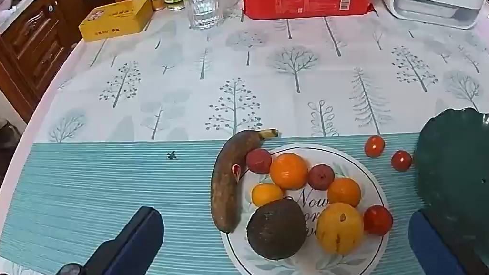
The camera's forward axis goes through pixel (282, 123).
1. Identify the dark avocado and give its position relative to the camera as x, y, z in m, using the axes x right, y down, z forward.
[-0.005, 0.102, 0.274]
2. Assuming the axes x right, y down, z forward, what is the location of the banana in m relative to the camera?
[-0.063, 0.045, 0.347]
